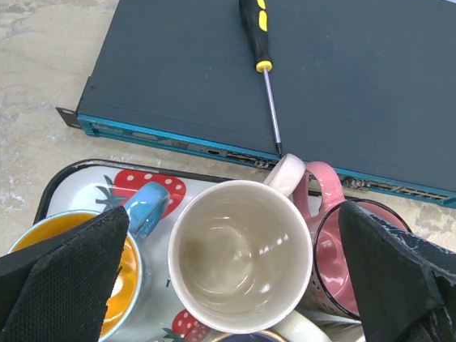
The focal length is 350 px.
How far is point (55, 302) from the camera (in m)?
0.091
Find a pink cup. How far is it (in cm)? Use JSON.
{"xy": [328, 297], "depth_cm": 23.0}
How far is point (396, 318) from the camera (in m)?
0.093
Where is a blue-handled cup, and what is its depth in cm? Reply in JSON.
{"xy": [147, 204], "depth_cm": 25.4}
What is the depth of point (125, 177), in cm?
34.8
